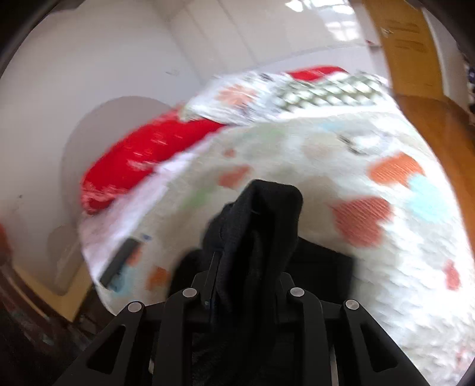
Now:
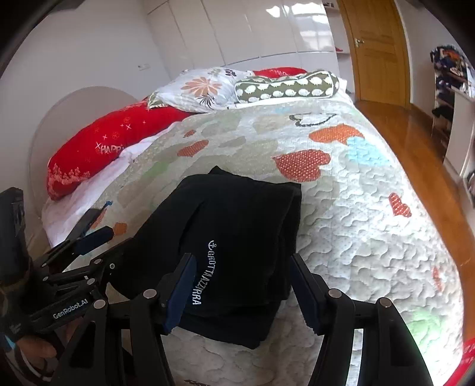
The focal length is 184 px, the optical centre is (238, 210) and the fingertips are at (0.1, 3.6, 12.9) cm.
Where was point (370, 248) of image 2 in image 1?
[416, 339]
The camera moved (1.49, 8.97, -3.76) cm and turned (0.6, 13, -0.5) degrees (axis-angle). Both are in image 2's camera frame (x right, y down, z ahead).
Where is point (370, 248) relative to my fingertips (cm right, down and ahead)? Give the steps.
In image 1: (416, 339)
Lens distortion: too large to triangulate
Estimated depth ≈ 15.2 cm
Right of the camera ≈ 13.7 cm
Down from the camera ≈ 3.9 cm
From the fingertips = (right, down, depth) - fingertips = (13.7, 3.9, 15.2) - (0.1, 3.6, 12.9) = (13.6, 0.3, 2.3) cm
Would the fingertips close on that exact spot? no
